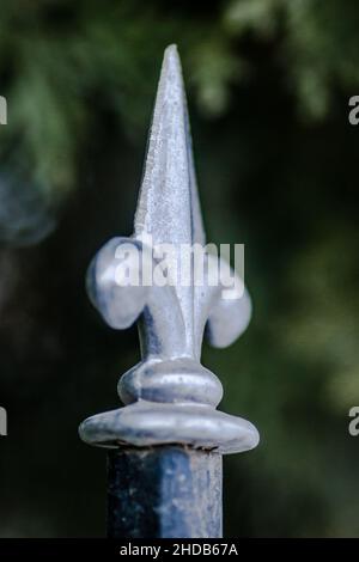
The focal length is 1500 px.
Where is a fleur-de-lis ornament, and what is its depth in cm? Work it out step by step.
Position in the image: (166, 307)
Edges: (166, 49), (170, 440)
Apparent span = sqrt((170 - 166)**2 + (440 - 49)**2) = 391 px
True span ~ 12.0 cm
Depth = focal length * true span / apparent span = 1500 * 12.0 / 391 = 46.0 cm
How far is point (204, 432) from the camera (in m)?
0.45
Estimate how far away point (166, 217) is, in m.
0.48
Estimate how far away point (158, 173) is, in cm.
48.5
